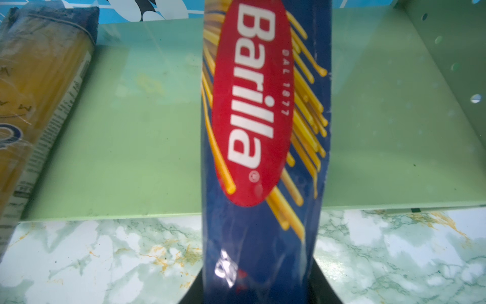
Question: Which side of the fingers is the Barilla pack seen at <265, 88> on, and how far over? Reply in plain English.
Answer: 0.5cm to the right, more or less.

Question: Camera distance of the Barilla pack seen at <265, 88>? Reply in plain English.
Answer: Its depth is about 6.4cm.

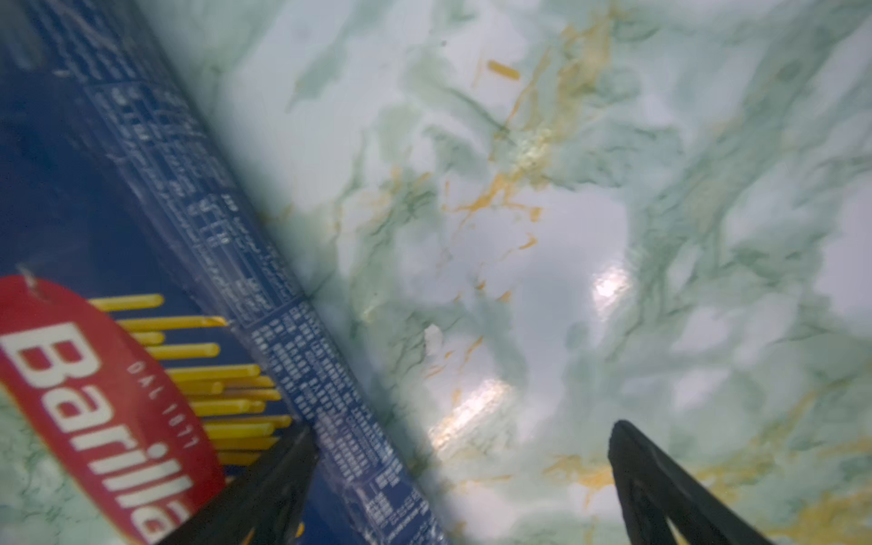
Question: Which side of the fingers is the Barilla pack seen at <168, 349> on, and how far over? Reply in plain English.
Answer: 6.9cm to the left, more or less.

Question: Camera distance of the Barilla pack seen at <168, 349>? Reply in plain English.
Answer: Its depth is about 7.4cm.

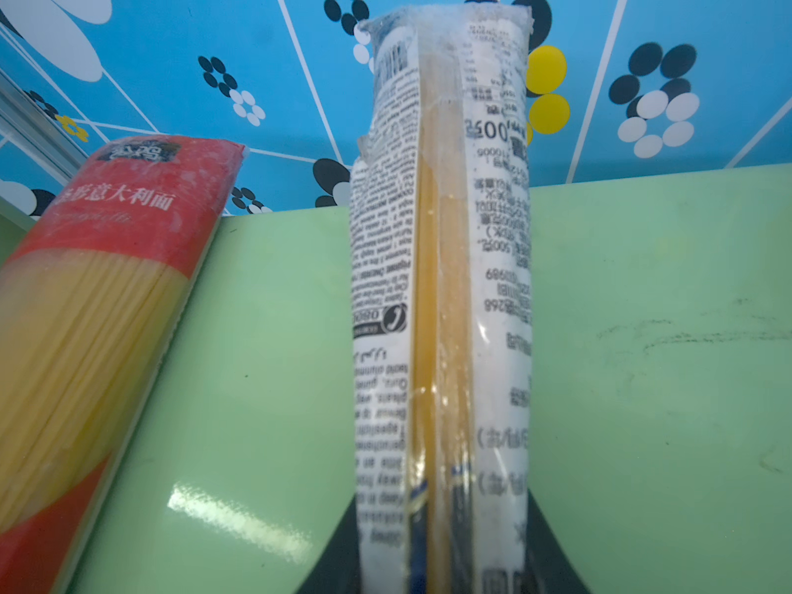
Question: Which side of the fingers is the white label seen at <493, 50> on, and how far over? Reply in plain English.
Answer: 1.9cm to the right, more or less.

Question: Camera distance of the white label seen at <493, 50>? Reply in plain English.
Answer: Its depth is about 10.2cm.

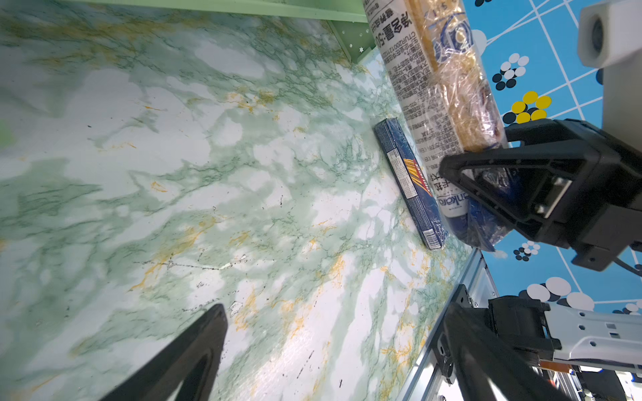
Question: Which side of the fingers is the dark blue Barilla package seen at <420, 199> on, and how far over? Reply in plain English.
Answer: 17.6cm to the right, more or less.

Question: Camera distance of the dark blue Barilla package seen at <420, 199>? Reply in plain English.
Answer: Its depth is about 44.5cm.

